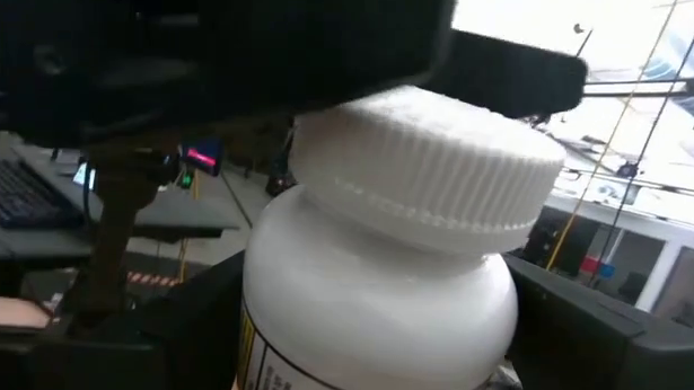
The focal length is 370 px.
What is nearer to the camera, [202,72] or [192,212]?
[202,72]

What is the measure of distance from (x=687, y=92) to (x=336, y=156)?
469.0cm

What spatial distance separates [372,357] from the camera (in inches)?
2.72

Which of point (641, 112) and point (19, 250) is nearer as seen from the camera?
point (19, 250)

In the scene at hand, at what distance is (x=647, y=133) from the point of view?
357.4 centimetres

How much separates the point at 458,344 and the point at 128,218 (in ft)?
1.686

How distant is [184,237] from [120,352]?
1.110 meters

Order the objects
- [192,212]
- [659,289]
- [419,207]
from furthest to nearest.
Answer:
[659,289], [192,212], [419,207]

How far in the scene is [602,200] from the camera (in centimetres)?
356.0

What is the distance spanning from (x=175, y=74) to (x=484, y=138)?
0.216 feet

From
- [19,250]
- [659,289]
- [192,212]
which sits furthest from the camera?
[659,289]

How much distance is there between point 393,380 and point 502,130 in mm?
52

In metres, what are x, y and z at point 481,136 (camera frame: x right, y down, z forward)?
(0.023, -0.010, 0.064)

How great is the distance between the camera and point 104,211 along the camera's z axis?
46.8 cm

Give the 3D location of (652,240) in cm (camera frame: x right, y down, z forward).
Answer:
(272.2, 40.7, 327.9)

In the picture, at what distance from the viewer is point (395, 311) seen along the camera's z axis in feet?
0.230

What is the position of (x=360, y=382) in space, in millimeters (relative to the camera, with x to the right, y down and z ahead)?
(3, 37, 71)

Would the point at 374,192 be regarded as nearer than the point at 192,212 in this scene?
Yes

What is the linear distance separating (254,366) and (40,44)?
8.4 centimetres

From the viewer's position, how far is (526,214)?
0.070 m

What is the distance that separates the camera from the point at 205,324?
0.237 ft

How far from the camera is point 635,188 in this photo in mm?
3571

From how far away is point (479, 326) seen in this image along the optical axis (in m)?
0.074
